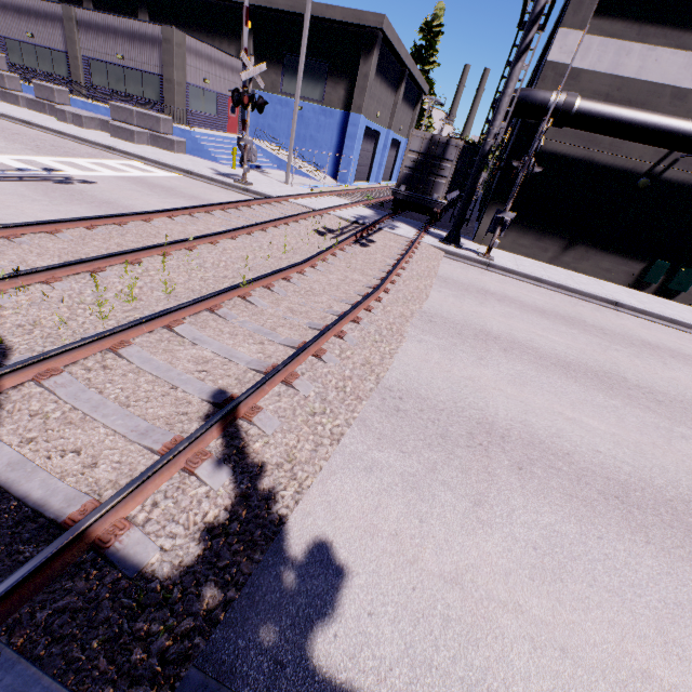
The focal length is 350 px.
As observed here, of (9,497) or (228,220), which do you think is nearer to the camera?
(9,497)

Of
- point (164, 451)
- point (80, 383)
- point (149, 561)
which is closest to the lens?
point (149, 561)

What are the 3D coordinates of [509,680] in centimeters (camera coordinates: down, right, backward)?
(254, 124, -262)

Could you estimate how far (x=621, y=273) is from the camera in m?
16.3

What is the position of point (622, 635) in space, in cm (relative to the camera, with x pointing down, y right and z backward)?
(258, 247, -309)

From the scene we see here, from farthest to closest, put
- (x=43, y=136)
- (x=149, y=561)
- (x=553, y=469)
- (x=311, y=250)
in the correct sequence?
1. (x=43, y=136)
2. (x=311, y=250)
3. (x=553, y=469)
4. (x=149, y=561)

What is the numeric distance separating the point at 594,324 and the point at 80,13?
34789 mm

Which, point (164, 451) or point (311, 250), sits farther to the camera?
point (311, 250)

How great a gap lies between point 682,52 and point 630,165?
3.78m

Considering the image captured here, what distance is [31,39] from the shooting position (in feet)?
80.4

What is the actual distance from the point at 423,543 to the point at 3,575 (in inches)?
129

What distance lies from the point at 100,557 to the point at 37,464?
3.75ft

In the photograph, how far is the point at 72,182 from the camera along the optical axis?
462 inches

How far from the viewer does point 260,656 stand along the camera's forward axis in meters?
2.42

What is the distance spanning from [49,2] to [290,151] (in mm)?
20536

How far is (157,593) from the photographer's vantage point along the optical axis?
2.48 m

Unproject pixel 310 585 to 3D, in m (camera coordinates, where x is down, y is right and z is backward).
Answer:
(1.99, -0.29, -2.87)

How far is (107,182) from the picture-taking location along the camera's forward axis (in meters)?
12.8

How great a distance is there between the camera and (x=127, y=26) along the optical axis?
21.9 metres

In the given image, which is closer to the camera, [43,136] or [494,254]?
[494,254]

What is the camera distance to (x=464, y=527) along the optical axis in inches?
145

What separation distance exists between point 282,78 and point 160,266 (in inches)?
1126

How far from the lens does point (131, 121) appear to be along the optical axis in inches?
849
